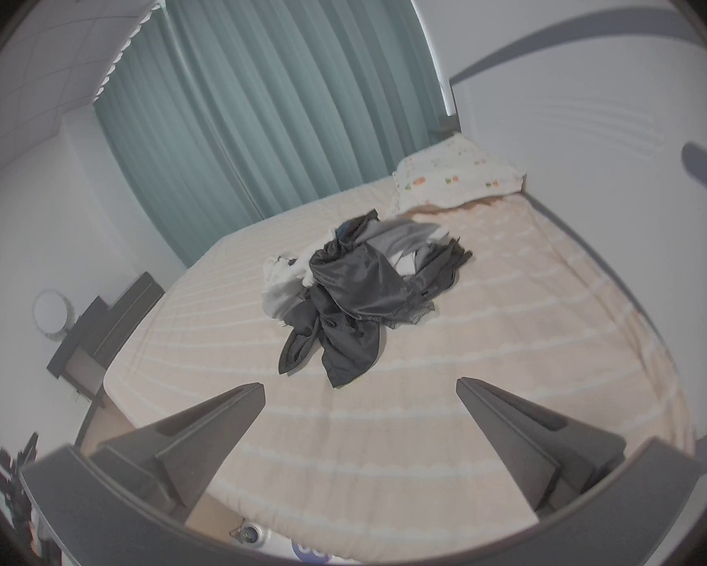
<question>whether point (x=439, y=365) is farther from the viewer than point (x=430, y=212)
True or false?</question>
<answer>False</answer>
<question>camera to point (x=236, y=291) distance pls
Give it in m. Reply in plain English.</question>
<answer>Point (x=236, y=291) sits 0.761 meters from the camera.</answer>
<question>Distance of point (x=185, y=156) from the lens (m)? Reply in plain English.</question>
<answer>Along the camera's viewing axis, point (x=185, y=156) is 1.497 meters out.</answer>
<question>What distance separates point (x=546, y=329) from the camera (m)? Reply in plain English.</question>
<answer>Along the camera's viewing axis, point (x=546, y=329) is 0.259 meters out.</answer>
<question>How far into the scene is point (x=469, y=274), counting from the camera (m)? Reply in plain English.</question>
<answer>The z-distance from the camera to point (x=469, y=274) is 0.413 meters.</answer>
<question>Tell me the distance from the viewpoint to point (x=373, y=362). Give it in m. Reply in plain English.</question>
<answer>Measured from the camera, point (x=373, y=362) is 0.346 meters away.</answer>
